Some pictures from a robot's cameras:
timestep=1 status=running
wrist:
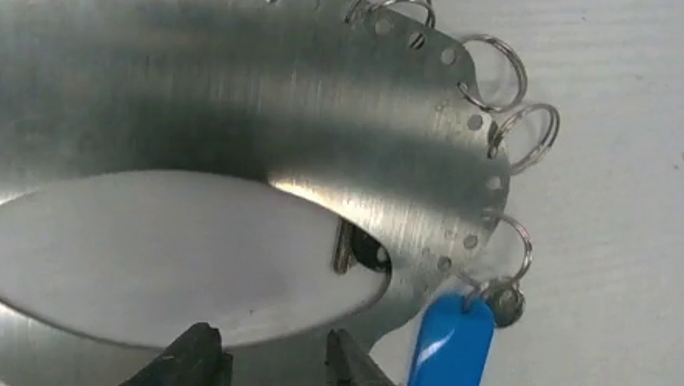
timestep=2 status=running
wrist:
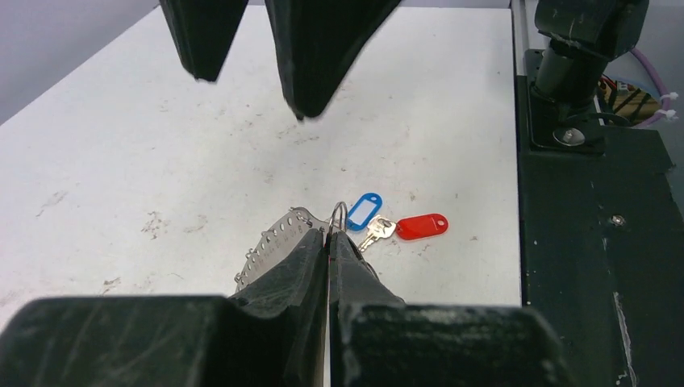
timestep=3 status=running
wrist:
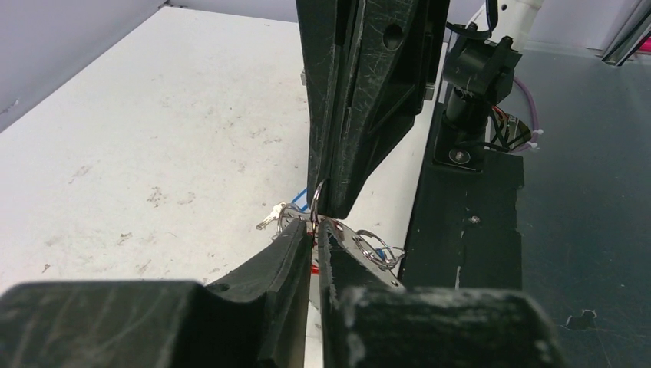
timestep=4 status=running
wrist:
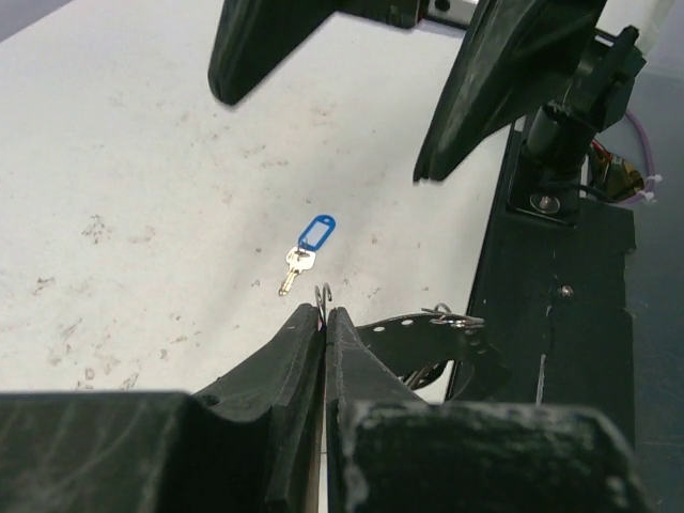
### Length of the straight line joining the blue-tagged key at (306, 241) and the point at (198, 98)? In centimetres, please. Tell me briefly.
26.9 centimeters

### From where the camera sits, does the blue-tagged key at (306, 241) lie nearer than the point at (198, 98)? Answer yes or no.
yes

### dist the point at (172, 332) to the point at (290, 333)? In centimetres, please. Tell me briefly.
Looks like 29.0 centimeters.

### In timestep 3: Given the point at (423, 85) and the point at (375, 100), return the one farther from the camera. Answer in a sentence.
The point at (423, 85), it's more distant.

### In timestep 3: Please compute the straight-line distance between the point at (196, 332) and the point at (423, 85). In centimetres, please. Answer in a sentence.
It's about 16.7 centimeters.

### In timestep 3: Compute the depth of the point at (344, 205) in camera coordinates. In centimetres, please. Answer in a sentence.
I'd say 15.2 centimeters.

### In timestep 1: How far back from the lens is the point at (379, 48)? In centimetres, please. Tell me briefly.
Looks like 17.9 centimeters.

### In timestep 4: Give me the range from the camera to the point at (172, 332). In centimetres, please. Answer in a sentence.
The camera is 37.1 centimeters from the point at (172, 332).

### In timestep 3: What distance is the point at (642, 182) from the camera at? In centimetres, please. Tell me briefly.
Roughly 45.3 centimeters from the viewpoint.

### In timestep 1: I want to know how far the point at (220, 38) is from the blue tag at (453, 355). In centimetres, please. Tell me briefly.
Straight line: 11.3 centimeters.

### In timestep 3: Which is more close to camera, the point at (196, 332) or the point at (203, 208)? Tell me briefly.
Going with the point at (196, 332).

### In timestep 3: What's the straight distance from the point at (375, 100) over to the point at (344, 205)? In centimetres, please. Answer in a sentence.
The distance is about 4.8 centimeters.

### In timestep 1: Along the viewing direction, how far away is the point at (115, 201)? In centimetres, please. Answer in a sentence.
That's 17.3 centimeters.

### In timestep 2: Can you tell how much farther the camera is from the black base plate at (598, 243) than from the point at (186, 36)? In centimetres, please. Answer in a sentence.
The gap is 16.9 centimeters.

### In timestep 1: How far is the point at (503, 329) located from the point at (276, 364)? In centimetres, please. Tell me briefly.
Best guess: 7.2 centimeters.

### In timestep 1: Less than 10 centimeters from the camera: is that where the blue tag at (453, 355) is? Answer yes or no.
no

